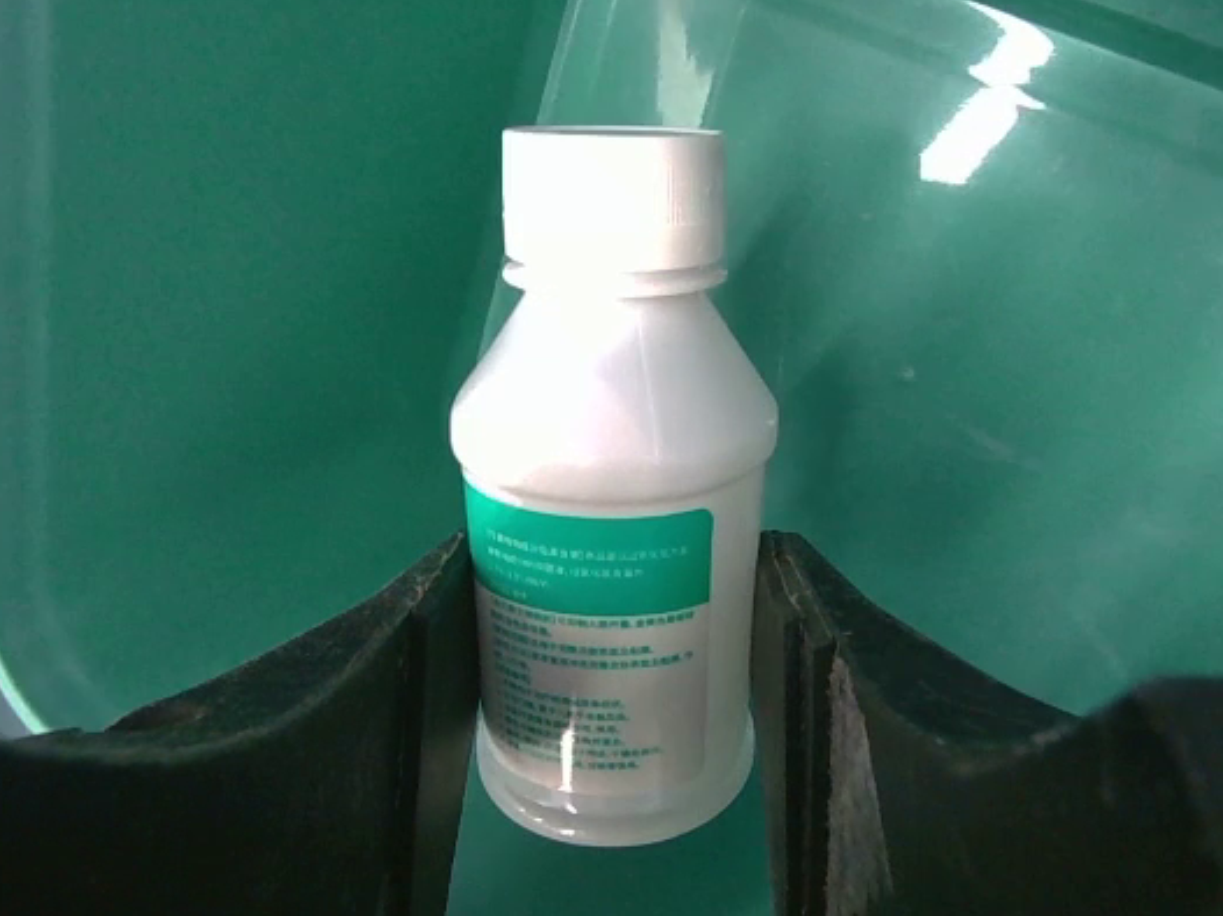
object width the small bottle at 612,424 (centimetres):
3.9
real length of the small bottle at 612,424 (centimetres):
9.5
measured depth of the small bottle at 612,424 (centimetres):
11.0
